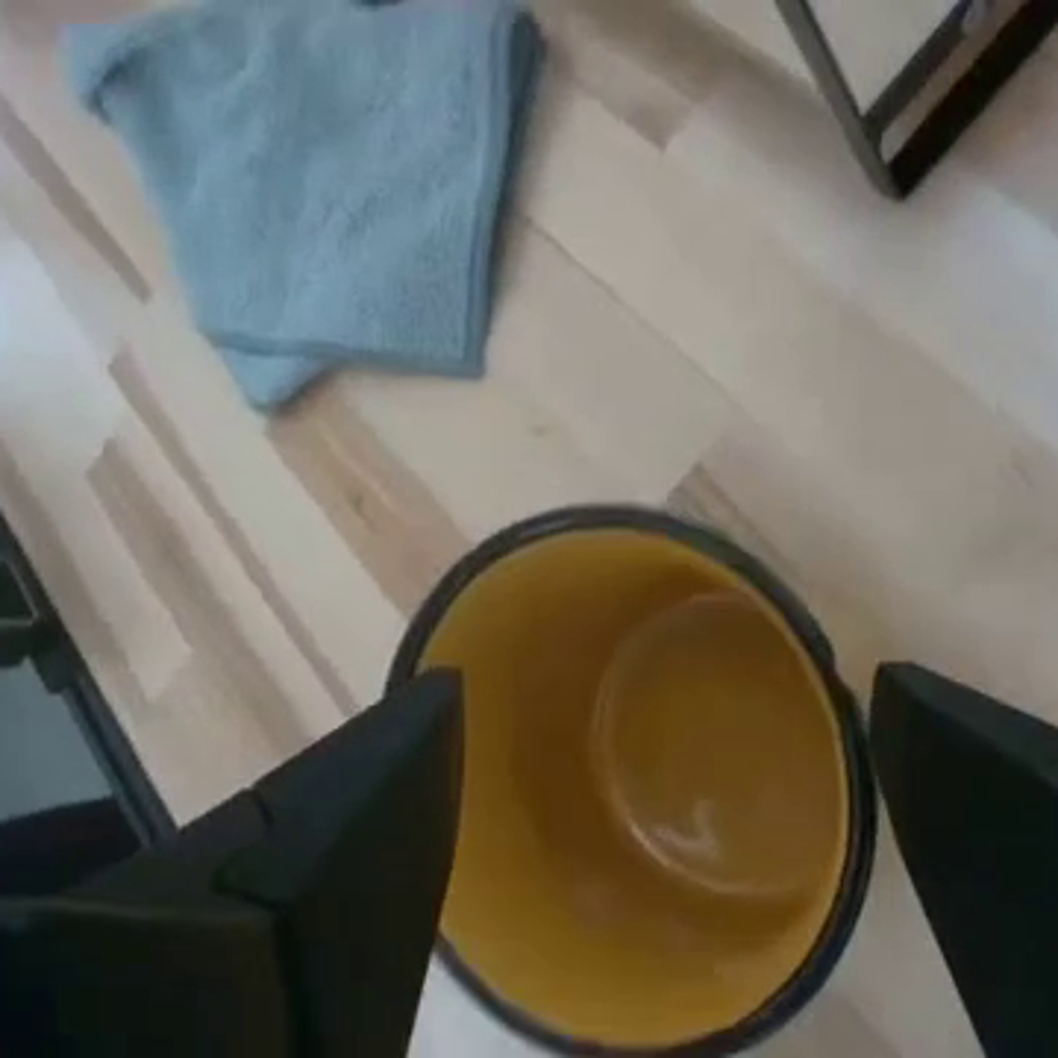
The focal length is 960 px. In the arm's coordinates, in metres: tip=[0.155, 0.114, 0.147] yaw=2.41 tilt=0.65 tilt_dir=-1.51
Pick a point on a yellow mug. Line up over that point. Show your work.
Yellow mug: at (633, 780)
Where the gripper would land: (919, 648)
Offset right in the picture ~ -0.079 m
Offset up in the picture ~ -0.040 m
Picture right, in the arm's axes = (cos(yaw), sin(yaw)) = (cos(2.41), sin(2.41)) = (-0.744, 0.668)
Picture up, in the arm's axes = (-sin(yaw), cos(yaw)) = (-0.668, -0.744)
Move = offset right * picture right + offset up * picture up = -0.079 * (-0.744, 0.668) + (-0.040) * (-0.668, -0.744) = (0.085, -0.023) m
New position = tip + move = (0.155, 0.114) + (0.085, -0.023) = (0.240, 0.091) m
Length of the move = sqrt(0.085**2 + (-0.023)**2) = 0.088 m
Lined up before the move (within 0.02 m)? 0.088 >= 0.02, so no
